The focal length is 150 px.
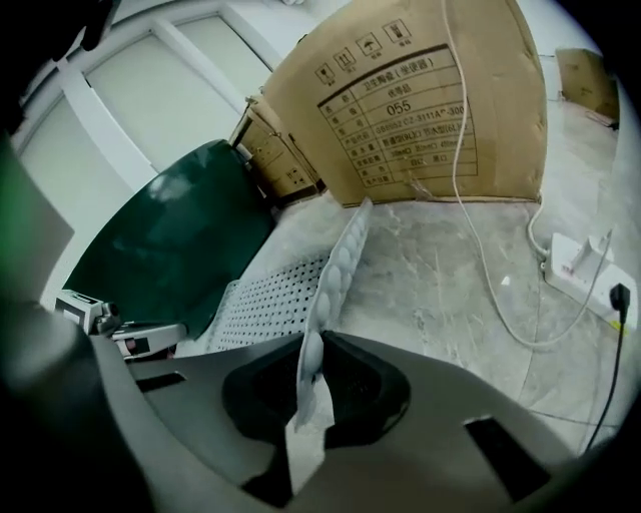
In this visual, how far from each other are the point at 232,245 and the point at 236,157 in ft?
1.448

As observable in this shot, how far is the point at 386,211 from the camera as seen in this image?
389 mm

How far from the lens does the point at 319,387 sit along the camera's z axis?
19.5cm

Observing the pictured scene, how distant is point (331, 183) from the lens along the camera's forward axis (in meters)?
0.449

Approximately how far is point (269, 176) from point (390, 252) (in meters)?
0.785

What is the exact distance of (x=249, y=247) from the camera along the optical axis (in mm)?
692

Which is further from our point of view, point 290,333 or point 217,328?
point 217,328

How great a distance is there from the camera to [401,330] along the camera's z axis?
203 mm

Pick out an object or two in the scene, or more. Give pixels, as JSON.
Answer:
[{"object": "cardboard box", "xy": [432, 110]}]

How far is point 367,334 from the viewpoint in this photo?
22.8 cm

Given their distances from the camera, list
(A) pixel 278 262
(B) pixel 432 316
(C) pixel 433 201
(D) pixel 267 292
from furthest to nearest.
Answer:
1. (A) pixel 278 262
2. (D) pixel 267 292
3. (C) pixel 433 201
4. (B) pixel 432 316

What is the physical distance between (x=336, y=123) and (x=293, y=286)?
41.6 centimetres

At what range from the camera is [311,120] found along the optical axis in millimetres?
290

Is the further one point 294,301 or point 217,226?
point 217,226

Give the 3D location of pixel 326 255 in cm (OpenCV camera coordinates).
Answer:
(1.3, -0.5, 40.8)

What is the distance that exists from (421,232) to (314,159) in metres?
0.342

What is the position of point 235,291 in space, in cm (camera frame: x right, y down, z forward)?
(-35.5, 13.9, 57.4)

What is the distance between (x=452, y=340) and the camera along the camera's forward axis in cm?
15.4
